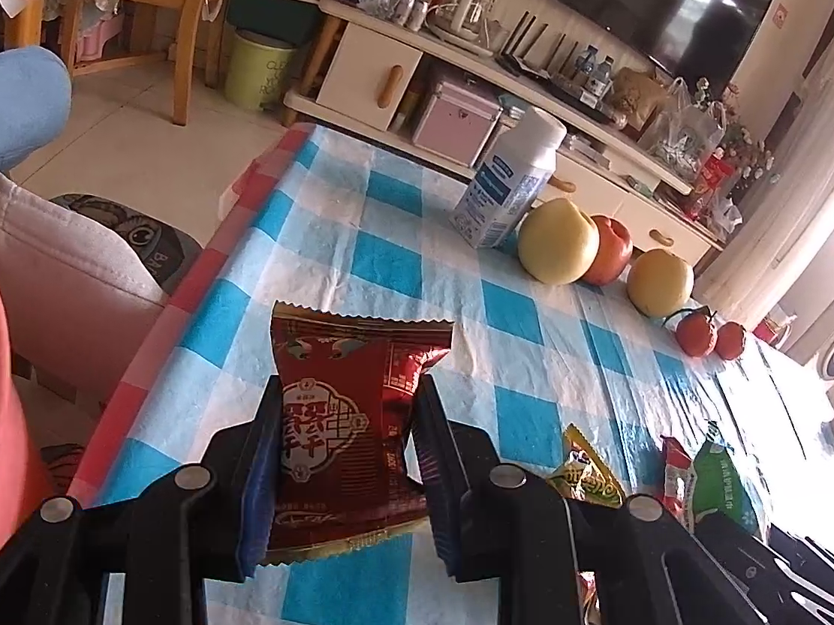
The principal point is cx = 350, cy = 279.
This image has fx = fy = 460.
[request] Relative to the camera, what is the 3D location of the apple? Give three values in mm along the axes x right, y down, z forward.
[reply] (263, -23, 423)
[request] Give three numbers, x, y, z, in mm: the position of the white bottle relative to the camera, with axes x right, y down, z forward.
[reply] (132, -77, 373)
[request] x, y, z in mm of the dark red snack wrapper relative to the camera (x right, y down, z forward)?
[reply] (-4, 37, 110)
